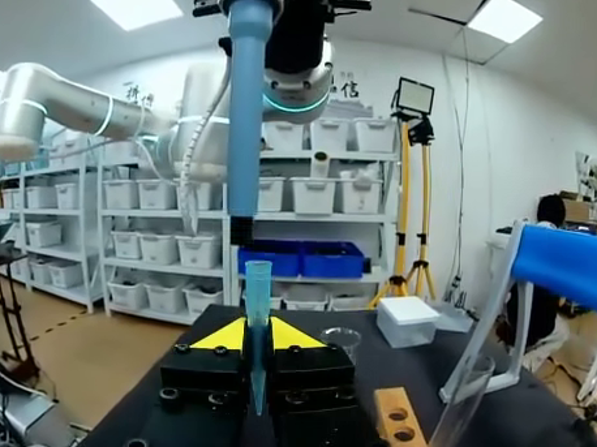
[request] How far does the point at (x=408, y=434) lie from the point of view of this shot?
[a] 0.4 feet [b] 0.6 feet
[reply] [b] 0.6 feet
[request] please estimate depth for the point at (x=164, y=29)
[a] 11.2 feet [b] 20.7 feet [c] 6.0 feet [d] 3.3 feet
[reply] [c] 6.0 feet
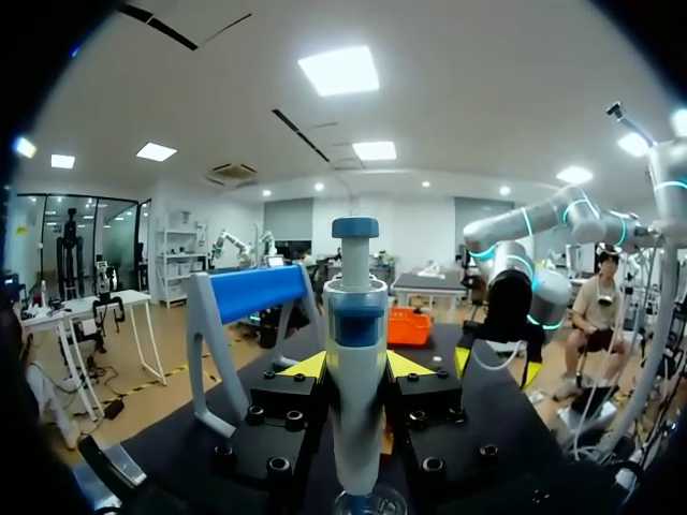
[request] How far does the point at (x=231, y=249) lie from the point of view of this shot?
[a] 11.2 feet [b] 16.6 feet
[reply] [b] 16.6 feet
[request] please estimate depth for the point at (x=295, y=211)
[a] 12.4 feet [b] 19.9 feet
[reply] [b] 19.9 feet
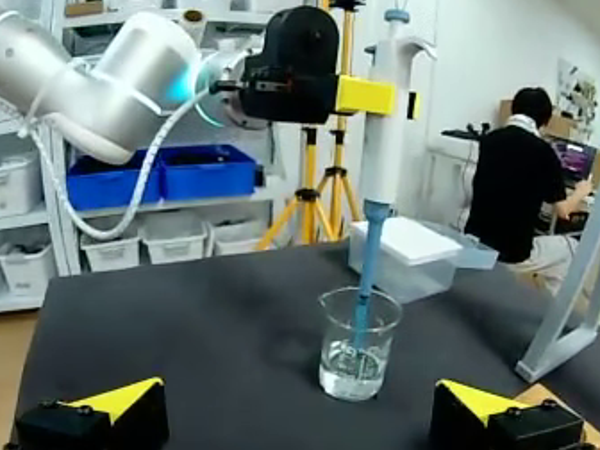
[request] How far does the point at (x=202, y=222) lie from the point of view of this shot?
[a] 6.2 feet [b] 4.0 feet
[reply] [a] 6.2 feet
[request] please estimate depth for the point at (x=499, y=329)
[a] 0.9 feet [b] 1.3 feet
[reply] [b] 1.3 feet
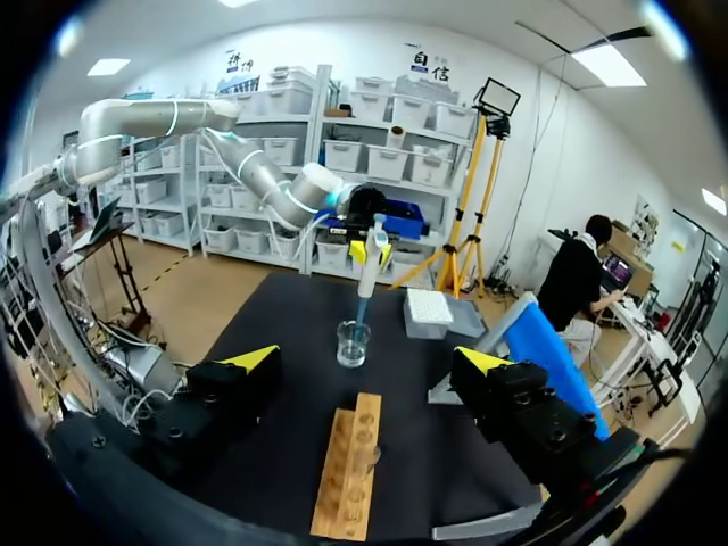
[request] How far does the point at (x=289, y=381) lie from the point of view of this shot?
[a] 1.3 feet [b] 0.7 feet
[reply] [a] 1.3 feet
[request] please estimate depth for the point at (x=553, y=226)
[a] 33.9 feet [b] 15.5 feet [c] 7.1 feet
[reply] [c] 7.1 feet
